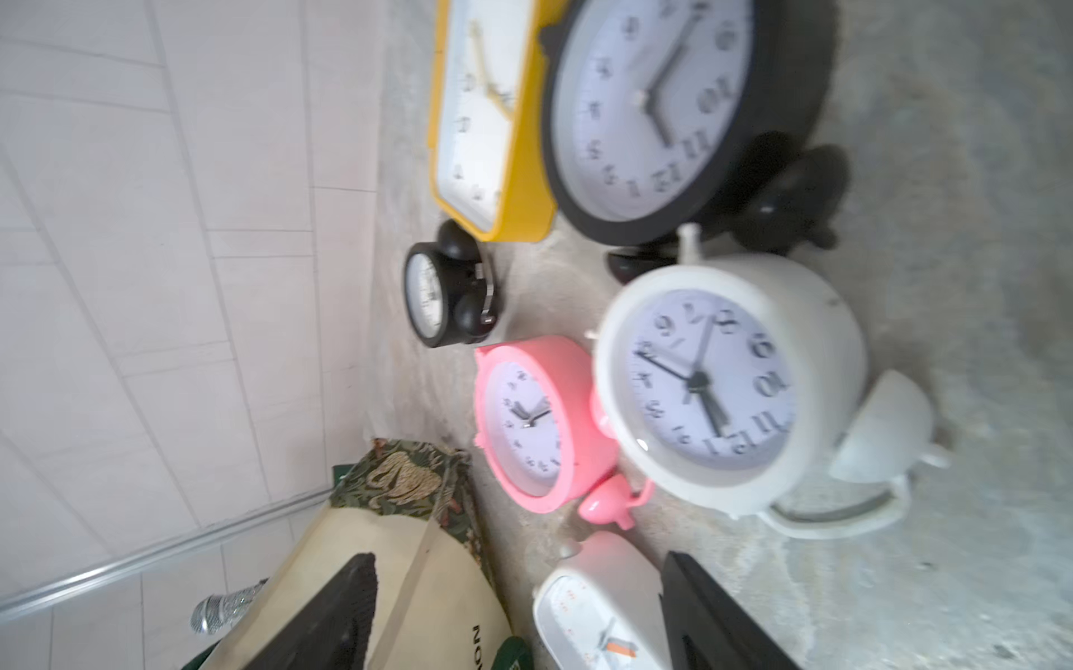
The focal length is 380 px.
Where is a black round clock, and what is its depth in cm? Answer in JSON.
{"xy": [687, 87], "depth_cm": 13.3}
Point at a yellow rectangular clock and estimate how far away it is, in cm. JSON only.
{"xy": [489, 66], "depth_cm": 23.1}
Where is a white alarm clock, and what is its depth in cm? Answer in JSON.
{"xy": [732, 361], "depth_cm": 13.1}
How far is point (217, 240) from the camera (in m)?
0.475
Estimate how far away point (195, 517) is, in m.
0.784
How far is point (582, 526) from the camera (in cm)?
26.8
